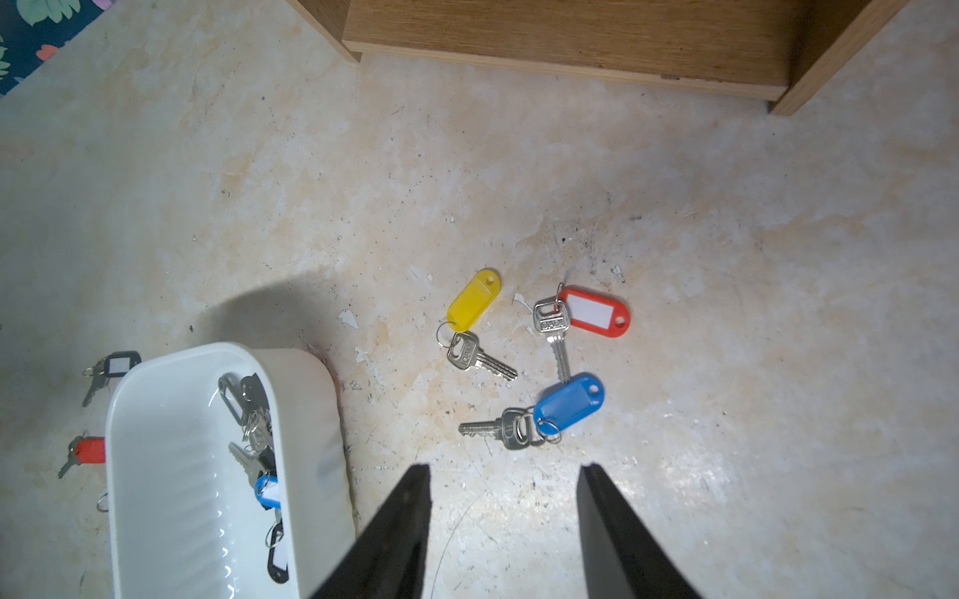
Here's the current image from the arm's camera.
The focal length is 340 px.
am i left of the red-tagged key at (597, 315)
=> Yes
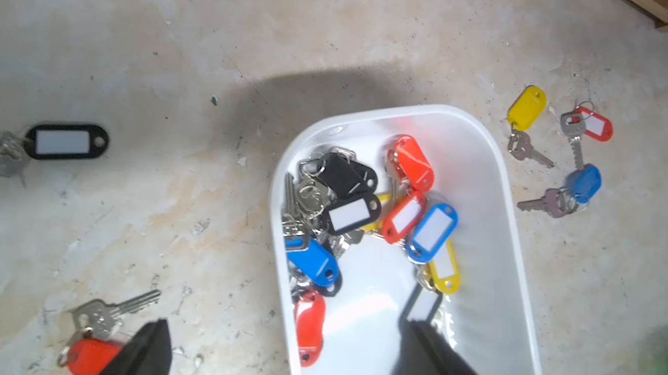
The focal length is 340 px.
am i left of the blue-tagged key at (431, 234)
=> Yes
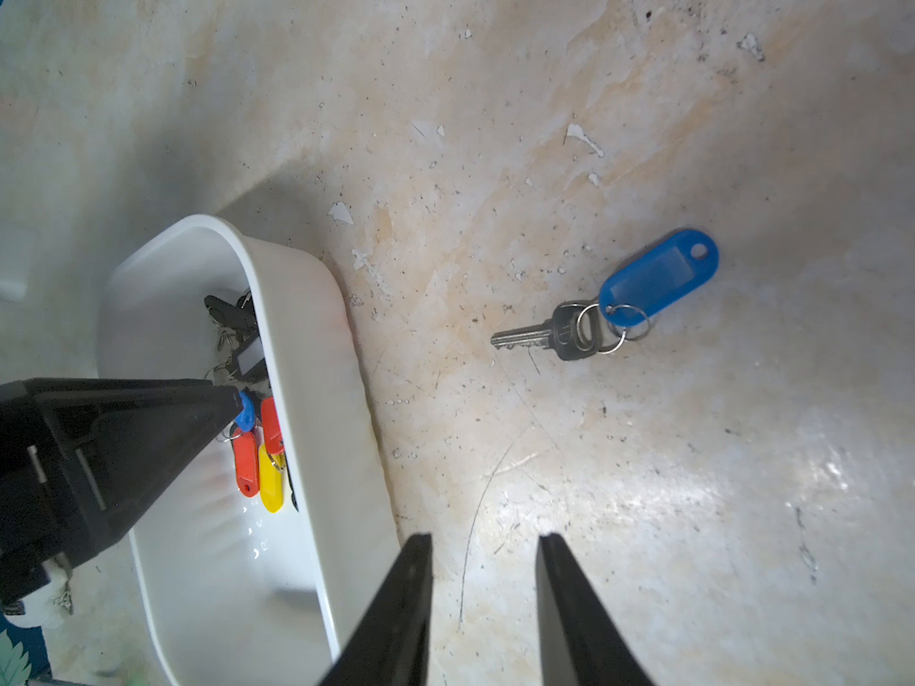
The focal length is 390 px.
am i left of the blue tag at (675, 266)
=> Yes
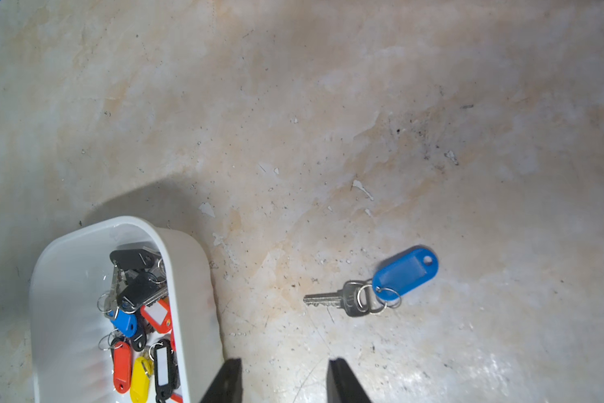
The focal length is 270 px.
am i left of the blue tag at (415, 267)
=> Yes
